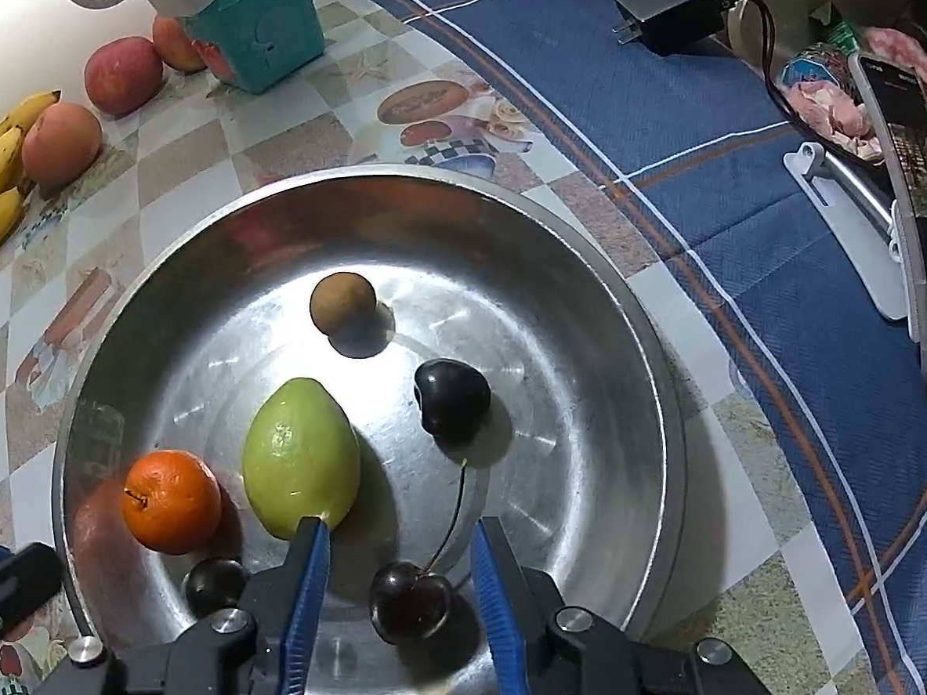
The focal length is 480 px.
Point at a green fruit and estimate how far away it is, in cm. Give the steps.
Location: (300, 454)
Endpoints: (241, 472), (357, 442)
Apparent size = √((357 − 241)² + (472 − 442)²) = 120 px
Real size ≈ 3.9 cm
Depth = focal length × real size ÷ apparent size = 480 × 3.9 ÷ 120 = 15.6 cm
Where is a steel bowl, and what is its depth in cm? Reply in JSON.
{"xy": [483, 277], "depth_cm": 18.3}
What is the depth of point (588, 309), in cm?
15.2
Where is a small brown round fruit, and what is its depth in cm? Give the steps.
Location: (343, 298)
Endpoints: (310, 314), (372, 287)
Apparent size = √((372 − 310)² + (314 − 287)²) = 68 px
Real size ≈ 2.6 cm
Depth = focal length × real size ÷ apparent size = 480 × 2.6 ÷ 68 = 18.4 cm
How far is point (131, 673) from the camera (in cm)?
6.6
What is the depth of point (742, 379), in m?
0.15
